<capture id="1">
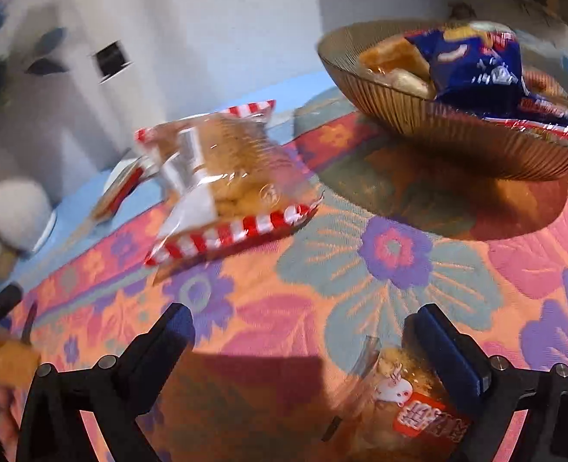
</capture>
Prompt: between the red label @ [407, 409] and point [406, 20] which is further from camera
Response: Point [406, 20]

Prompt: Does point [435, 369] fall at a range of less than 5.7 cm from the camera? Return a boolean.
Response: False

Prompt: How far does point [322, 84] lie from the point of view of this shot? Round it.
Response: Approx. 30 cm

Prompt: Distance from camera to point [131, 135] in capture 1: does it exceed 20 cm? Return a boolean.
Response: True

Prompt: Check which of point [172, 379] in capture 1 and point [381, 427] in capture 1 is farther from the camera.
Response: Point [172, 379] in capture 1

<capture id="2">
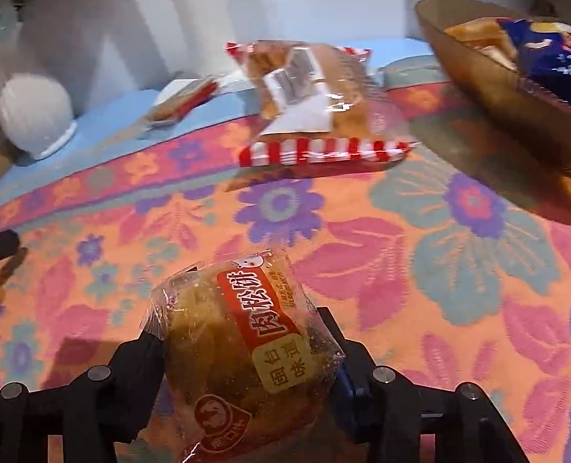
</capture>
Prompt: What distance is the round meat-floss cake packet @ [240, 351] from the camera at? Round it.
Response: Approx. 8 cm

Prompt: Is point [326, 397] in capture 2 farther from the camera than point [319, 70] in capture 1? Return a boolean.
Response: False

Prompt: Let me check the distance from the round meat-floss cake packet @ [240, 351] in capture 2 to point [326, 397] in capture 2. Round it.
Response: Approx. 3 cm

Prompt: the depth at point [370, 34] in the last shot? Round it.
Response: Approx. 43 cm

